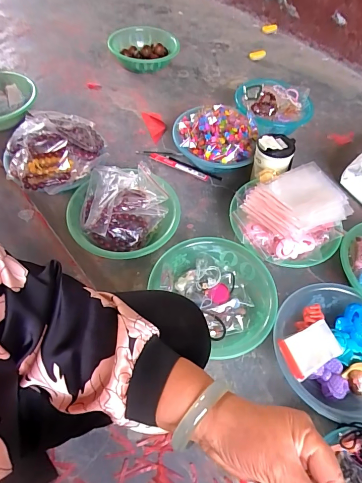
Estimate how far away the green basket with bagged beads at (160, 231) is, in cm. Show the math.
Opposite edges: (65, 216), (180, 216)
True span: about 25.2 cm
Span in the image = 180 - 65 = 115 px
Focal length: about 330 px
Depth = focal length * true span / span in the image = 330 * 25.2 / 115 = 72.3 cm
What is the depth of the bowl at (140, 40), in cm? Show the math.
Opposite edges: (107, 46), (180, 46)
True span: about 25.3 cm
Span in the image = 180 - 107 = 73 px
Depth = focal length * true span / span in the image = 330 * 25.3 / 73 = 114.4 cm
